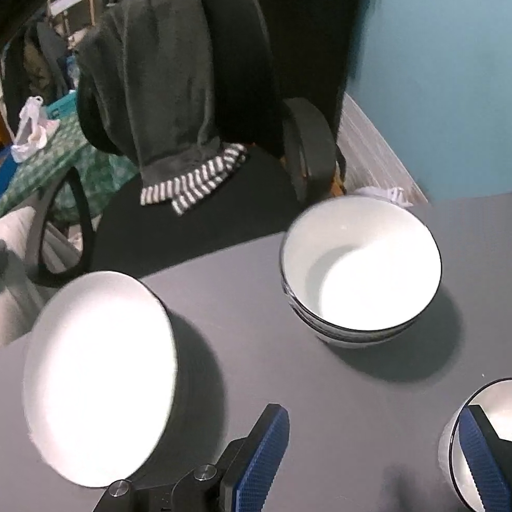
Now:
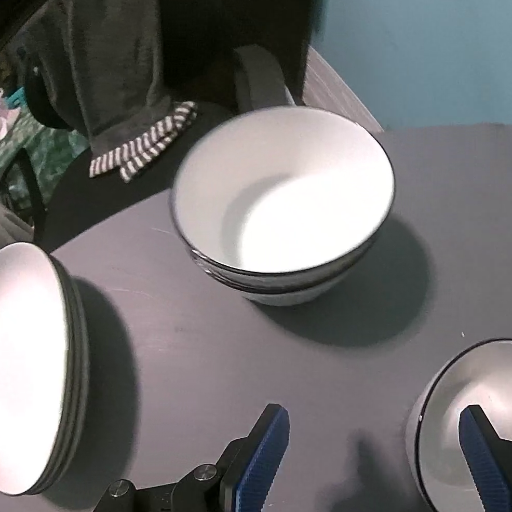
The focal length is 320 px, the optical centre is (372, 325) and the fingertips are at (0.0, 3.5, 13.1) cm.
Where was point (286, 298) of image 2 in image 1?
[354, 345]
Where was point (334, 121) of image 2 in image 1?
[395, 212]
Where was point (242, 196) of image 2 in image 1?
[322, 259]
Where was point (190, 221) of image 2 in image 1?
[290, 275]
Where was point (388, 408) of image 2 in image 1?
[426, 435]
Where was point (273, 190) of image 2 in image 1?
[344, 256]
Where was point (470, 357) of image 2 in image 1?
[488, 391]
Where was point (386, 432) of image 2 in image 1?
[425, 454]
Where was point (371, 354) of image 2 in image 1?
[414, 388]
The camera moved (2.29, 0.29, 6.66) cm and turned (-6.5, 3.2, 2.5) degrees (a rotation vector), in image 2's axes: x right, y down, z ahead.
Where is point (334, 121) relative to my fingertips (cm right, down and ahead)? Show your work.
In image 1: (395, 212)
Lens distortion: too large to triangulate
Depth ≈ 15.1 cm
Right of the camera ≈ -2.1 cm
Down from the camera ≈ -11.4 cm
Offset = (right, down, depth) - fingertips = (-2.1, -11.4, 15.1) - (0.0, 3.5, 13.1) = (-2.1, -14.9, 2.0) cm
Is that point where the fingertips would close? no
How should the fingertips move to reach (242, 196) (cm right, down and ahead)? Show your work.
In image 1: (322, 259)
Lens distortion: too large to triangulate
Depth ≈ 18.1 cm
Right of the camera ≈ -8.3 cm
Down from the camera ≈ -8.3 cm
Offset = (right, down, depth) - fingertips = (-8.3, -8.3, 18.1) - (0.0, 3.5, 13.1) = (-8.3, -11.8, 5.0) cm
Is that point where the fingertips would close? no
